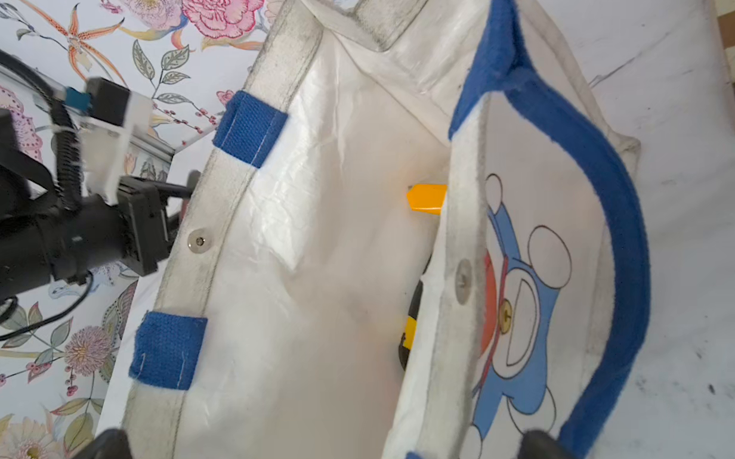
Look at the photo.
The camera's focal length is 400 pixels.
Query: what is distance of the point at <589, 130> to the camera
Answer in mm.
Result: 187 millimetres
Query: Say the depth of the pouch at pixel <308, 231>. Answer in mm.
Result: 287 millimetres
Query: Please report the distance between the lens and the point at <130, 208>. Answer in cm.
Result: 29.6 centimetres
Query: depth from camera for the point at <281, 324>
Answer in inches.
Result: 10.3 inches
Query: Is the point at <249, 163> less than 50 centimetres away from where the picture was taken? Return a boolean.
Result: True
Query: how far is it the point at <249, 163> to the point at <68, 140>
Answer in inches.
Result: 5.9 inches
